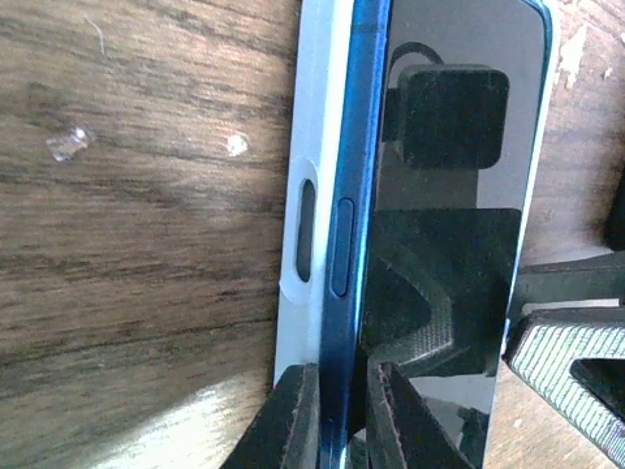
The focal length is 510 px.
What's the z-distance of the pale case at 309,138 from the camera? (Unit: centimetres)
8.6 centimetres
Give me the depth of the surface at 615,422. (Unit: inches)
4.9 inches
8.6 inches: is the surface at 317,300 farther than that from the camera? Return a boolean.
False
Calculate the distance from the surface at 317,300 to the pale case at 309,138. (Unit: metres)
0.028 metres
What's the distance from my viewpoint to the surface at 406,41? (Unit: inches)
3.1 inches
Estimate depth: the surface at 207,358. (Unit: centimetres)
9.6 centimetres
